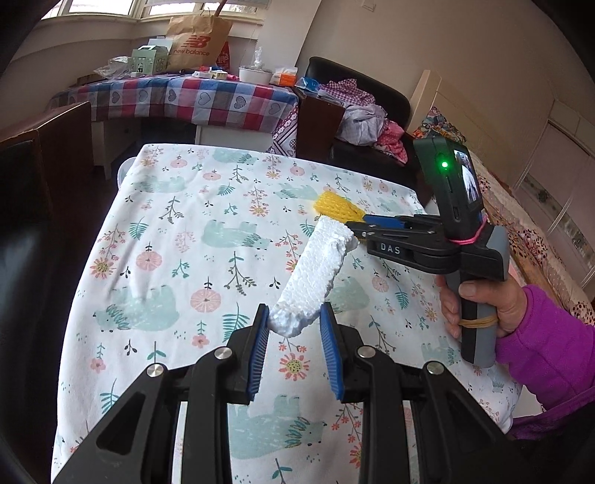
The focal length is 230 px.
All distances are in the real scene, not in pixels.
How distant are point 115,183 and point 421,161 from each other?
1.29 m

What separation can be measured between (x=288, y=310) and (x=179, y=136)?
1551 mm

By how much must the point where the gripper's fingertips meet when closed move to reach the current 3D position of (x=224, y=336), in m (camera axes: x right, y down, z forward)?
(-0.049, 0.023, 0.014)

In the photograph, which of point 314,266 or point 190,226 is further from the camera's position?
point 190,226

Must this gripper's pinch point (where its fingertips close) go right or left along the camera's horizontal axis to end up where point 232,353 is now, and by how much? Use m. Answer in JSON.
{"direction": "left", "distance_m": 0.024}

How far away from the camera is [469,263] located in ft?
0.44

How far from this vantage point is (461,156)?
0.459ft

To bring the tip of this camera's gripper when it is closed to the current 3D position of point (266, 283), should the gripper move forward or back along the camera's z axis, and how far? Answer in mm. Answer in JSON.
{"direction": "forward", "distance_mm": 58}

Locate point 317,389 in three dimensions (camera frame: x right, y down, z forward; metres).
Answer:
(0.015, 0.093, 0.137)

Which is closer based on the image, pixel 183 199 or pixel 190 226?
pixel 190 226

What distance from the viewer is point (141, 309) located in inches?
5.23

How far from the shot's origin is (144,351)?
0.11 meters

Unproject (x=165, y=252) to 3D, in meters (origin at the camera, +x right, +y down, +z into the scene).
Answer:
(-0.112, -0.001, 0.174)

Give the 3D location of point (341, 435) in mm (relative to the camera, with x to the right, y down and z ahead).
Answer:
(30, 121, 114)

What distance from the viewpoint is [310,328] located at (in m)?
0.17

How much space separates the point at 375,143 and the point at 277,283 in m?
1.20

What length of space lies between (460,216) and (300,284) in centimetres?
12.6

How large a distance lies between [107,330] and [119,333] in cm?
1.0

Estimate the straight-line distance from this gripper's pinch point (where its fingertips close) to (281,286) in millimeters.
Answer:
63

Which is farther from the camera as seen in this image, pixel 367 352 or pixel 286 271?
pixel 286 271

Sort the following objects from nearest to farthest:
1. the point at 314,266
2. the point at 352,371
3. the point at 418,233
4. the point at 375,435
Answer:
1. the point at 375,435
2. the point at 352,371
3. the point at 314,266
4. the point at 418,233

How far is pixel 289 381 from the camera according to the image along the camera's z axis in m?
0.14

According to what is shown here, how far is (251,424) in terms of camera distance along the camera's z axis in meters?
0.11

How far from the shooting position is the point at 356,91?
44.96 inches

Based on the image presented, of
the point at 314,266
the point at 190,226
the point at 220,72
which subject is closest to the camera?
the point at 314,266

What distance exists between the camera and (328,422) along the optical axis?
0.12m

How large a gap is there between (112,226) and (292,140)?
0.86 m
